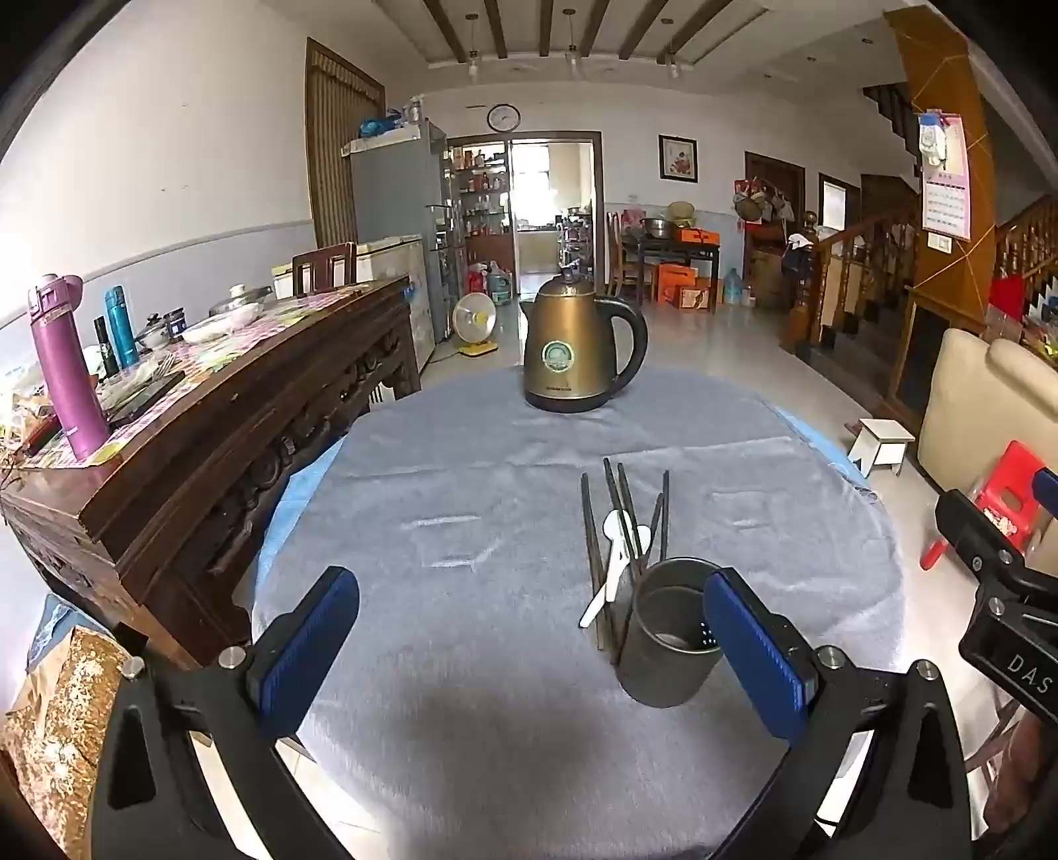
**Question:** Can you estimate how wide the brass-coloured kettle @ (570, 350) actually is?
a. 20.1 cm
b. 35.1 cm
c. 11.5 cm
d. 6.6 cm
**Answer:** a

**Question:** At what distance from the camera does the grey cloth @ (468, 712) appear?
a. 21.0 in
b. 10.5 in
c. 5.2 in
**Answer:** b

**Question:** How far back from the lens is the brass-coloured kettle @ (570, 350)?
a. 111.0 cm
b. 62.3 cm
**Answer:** b

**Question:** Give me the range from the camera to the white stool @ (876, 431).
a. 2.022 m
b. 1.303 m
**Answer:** b

